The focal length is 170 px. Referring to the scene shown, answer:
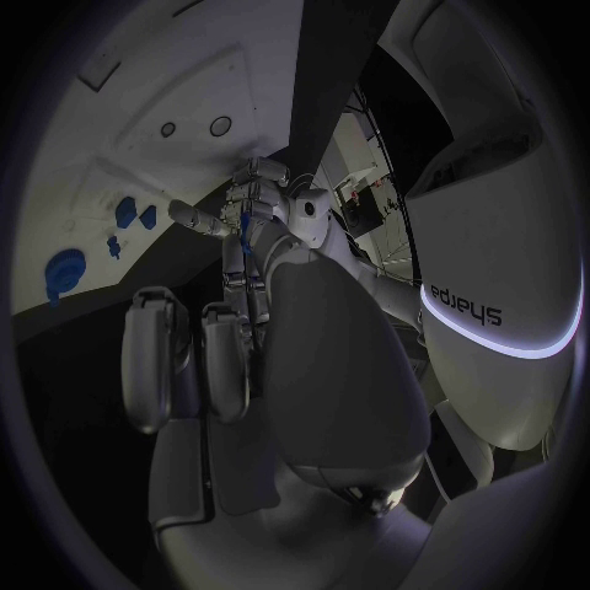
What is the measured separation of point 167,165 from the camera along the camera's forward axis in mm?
116

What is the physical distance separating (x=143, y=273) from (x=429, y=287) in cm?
53.4

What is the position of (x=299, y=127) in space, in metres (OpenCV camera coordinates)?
(0.013, -0.186, 0.184)

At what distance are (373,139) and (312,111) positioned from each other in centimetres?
212.6

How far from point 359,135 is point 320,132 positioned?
4.710 ft

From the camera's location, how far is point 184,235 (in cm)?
28.8

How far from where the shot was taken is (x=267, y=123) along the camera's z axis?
0.150 metres

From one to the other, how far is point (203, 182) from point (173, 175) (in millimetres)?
52

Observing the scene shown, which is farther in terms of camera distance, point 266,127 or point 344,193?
point 344,193

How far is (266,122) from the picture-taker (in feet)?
0.482

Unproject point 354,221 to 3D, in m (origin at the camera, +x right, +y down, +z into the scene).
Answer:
(0.603, -0.545, 1.417)

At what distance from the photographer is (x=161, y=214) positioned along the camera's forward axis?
0.568ft

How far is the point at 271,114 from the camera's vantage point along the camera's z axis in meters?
0.140

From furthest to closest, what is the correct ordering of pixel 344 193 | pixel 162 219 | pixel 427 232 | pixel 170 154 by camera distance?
pixel 344 193
pixel 162 219
pixel 427 232
pixel 170 154

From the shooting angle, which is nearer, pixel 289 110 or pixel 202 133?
pixel 202 133

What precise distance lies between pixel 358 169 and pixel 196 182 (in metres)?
1.424

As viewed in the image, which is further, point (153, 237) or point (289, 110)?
point (153, 237)

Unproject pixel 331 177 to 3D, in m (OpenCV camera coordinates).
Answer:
(0.375, -0.855, 1.334)

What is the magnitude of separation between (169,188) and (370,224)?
1501 millimetres

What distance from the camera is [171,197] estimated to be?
162 millimetres

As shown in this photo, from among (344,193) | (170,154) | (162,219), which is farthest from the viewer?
(344,193)

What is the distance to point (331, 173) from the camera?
1.315 meters

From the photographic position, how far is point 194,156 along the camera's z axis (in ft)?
0.431
